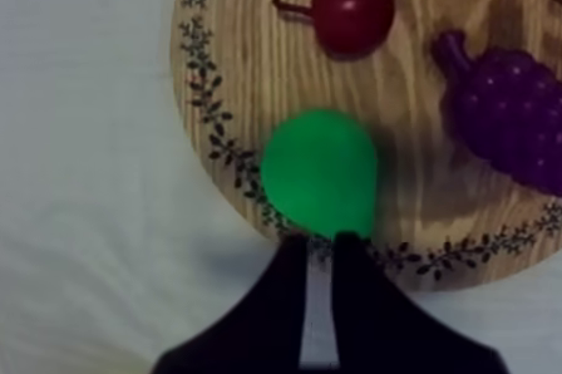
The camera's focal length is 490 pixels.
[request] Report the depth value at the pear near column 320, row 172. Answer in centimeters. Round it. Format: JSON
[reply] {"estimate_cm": 26}
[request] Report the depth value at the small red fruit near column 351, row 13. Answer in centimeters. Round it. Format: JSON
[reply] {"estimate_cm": 25}
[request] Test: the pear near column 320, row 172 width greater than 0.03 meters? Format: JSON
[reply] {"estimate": true}
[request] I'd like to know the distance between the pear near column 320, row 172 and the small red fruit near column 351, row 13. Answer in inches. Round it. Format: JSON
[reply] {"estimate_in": 3}
